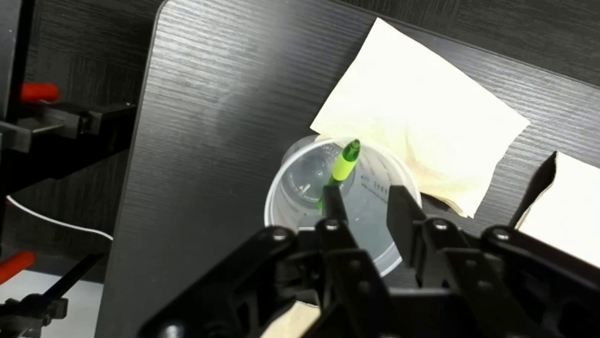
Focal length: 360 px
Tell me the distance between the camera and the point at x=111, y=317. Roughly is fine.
About 13 in.

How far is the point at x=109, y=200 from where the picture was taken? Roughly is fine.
The depth is 46 in.

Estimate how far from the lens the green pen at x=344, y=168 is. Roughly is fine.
That's 8 in.

